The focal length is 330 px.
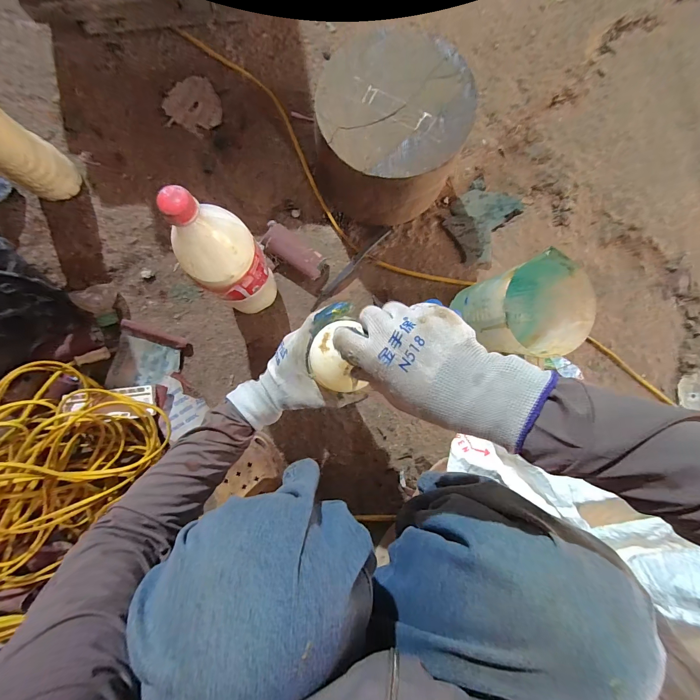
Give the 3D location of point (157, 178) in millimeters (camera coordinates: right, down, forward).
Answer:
(-331, -295, 565)

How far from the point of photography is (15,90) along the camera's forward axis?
54.6cm

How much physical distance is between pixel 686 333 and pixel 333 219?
0.773m

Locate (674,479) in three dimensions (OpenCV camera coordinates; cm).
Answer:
(17.8, 7.1, 18.0)

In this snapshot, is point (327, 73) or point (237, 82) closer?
point (327, 73)

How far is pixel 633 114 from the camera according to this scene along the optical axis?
0.682 metres

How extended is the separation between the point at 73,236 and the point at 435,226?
0.631 meters

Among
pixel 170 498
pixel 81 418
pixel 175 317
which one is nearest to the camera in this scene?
pixel 170 498

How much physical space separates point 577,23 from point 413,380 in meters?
0.946

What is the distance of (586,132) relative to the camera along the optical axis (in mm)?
669

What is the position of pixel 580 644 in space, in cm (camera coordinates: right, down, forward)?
(14.4, 18.3, 20.4)

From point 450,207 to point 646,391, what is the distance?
1.773ft

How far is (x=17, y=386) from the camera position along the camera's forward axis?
53.8 cm

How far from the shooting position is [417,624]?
29.7 centimetres

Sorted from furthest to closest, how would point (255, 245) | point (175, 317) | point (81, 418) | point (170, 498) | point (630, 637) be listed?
point (175, 317) → point (81, 418) → point (255, 245) → point (170, 498) → point (630, 637)

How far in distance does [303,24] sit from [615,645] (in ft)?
3.004

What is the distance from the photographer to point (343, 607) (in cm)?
19.2

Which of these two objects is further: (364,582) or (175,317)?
(175,317)

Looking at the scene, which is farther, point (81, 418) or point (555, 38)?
point (555, 38)

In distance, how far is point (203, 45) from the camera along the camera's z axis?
23.26 inches

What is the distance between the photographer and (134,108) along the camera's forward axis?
56.3 centimetres

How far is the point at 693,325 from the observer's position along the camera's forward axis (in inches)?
27.14

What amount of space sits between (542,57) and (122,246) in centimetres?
89.6
